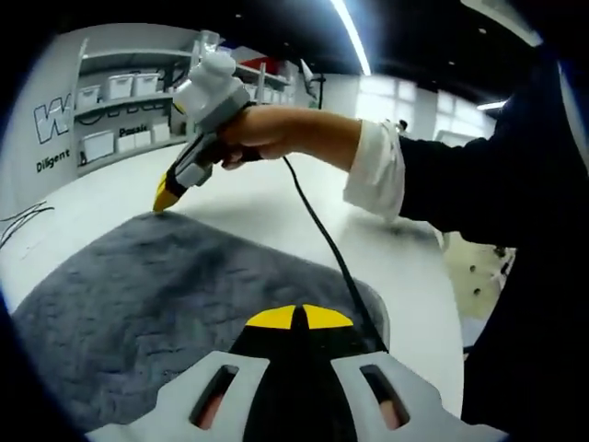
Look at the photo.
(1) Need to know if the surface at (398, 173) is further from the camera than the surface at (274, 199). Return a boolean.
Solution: false
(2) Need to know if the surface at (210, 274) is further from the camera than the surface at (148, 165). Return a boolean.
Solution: false
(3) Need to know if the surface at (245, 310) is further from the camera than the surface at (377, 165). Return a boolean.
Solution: false
